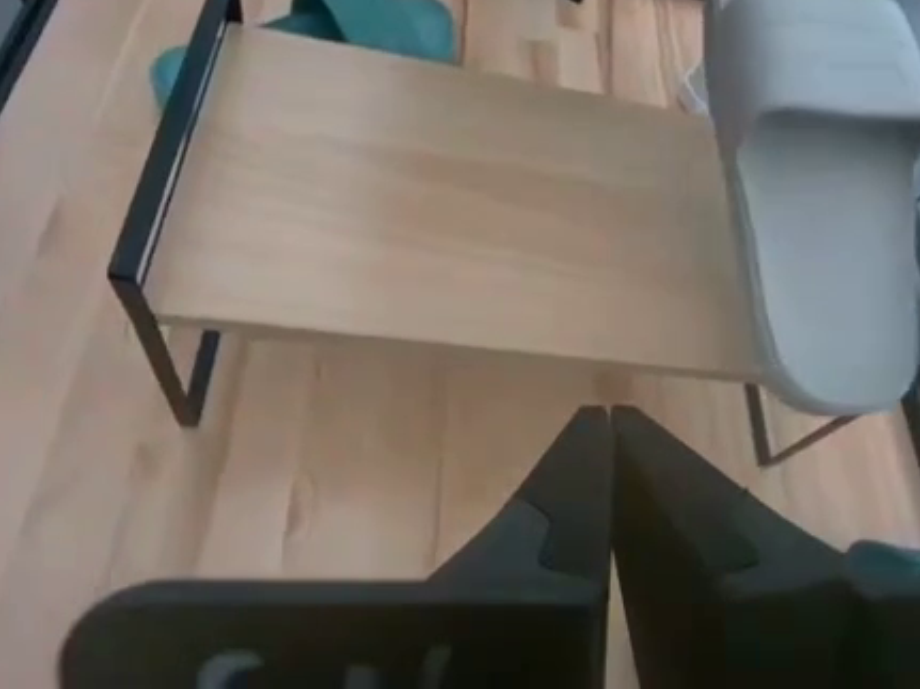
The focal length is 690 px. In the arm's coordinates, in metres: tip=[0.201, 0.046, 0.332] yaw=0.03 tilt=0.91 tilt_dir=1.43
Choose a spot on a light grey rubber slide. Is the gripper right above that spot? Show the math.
Light grey rubber slide: pixel (822, 101)
Spot straight below the gripper: (438, 635)
Gap right in the image: about 0.136 m
Gap up in the image: about 0.202 m
Image right, in the arm's axes = (cos(yaw), sin(yaw)) = (cos(0.03), sin(0.03)) = (1.000, 0.030)
Image up, in the arm's axes = (-sin(yaw), cos(yaw)) = (-0.030, 1.000)
Move = gap right * image right + gap up * image up = 0.136 * (1.000, 0.030) + 0.202 * (-0.030, 1.000) = (0.130, 0.206) m
Goal = tip + move = (0.201, 0.046) + (0.130, 0.206) = (0.331, 0.252) m
Distance to move = sqrt(0.130^2 + 0.206^2) = 0.244 m
Lined up (within 0.02 m)? 0.244 >= 0.02, so no
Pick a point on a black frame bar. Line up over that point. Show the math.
Black frame bar: pixel (135, 248)
Spot straight below the gripper: (438, 635)
Gap right in the image: about -0.150 m
Gap up in the image: about 0.126 m
Image right, in the arm's axes = (cos(yaw), sin(yaw)) = (cos(0.03), sin(0.03)) = (1.000, 0.030)
Image up, in the arm's axes = (-sin(yaw), cos(yaw)) = (-0.030, 1.000)
Move = gap right * image right + gap up * image up = -0.150 * (1.000, 0.030) + 0.126 * (-0.030, 1.000) = (-0.154, 0.121) m
Goal = tip + move = (0.201, 0.046) + (-0.154, 0.121) = (0.047, 0.167) m
Distance to move = sqrt((-0.154)^2 + 0.121^2) = 0.196 m
Already lined up (within 0.02 m)? 0.196 >= 0.02, so no
